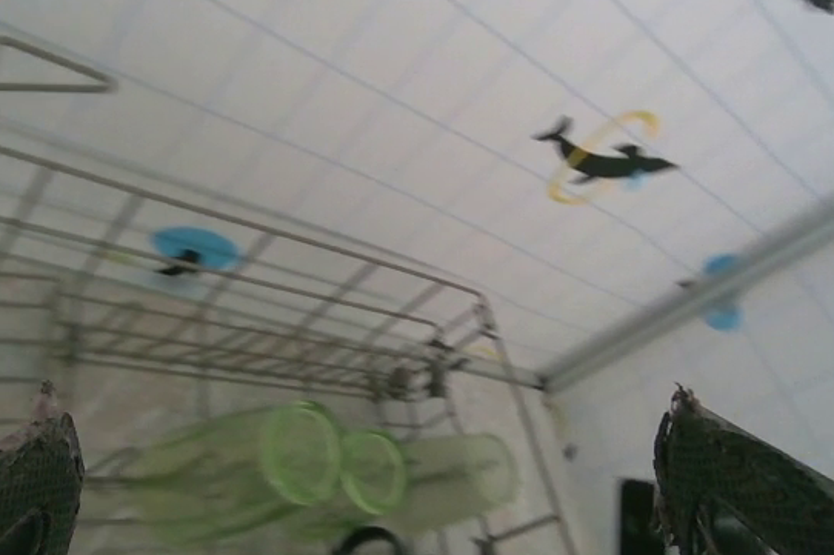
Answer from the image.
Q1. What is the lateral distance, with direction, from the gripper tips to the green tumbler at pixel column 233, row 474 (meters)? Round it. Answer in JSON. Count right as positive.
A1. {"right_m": -0.08}

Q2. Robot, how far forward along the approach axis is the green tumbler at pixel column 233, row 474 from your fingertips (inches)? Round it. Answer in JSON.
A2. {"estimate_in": 7}

